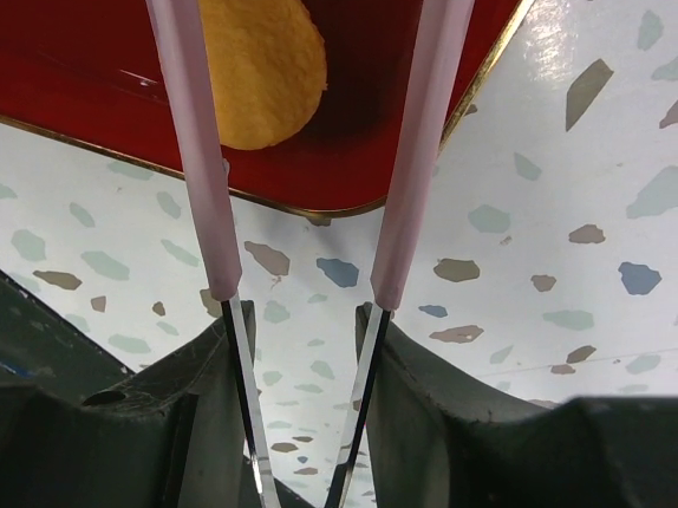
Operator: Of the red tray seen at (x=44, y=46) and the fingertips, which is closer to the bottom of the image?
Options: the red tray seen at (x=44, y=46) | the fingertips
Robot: the fingertips
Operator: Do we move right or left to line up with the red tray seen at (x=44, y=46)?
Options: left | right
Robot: left
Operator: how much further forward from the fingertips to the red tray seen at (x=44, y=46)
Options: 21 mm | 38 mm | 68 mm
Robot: 38 mm
